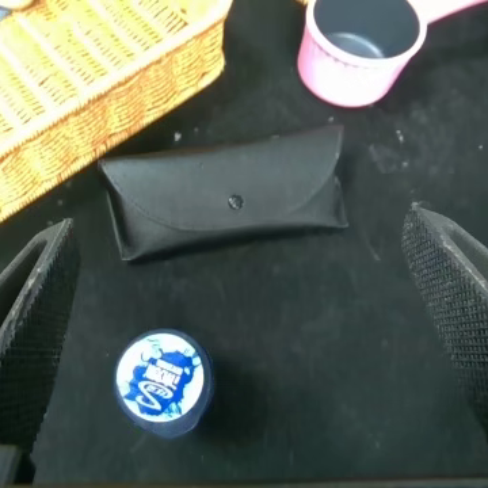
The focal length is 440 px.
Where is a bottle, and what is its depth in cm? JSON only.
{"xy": [163, 384], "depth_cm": 20.5}
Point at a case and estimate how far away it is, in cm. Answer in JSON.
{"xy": [228, 210], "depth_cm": 29.3}
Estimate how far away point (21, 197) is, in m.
0.309
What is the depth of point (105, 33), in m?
0.371
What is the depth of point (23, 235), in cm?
31.4
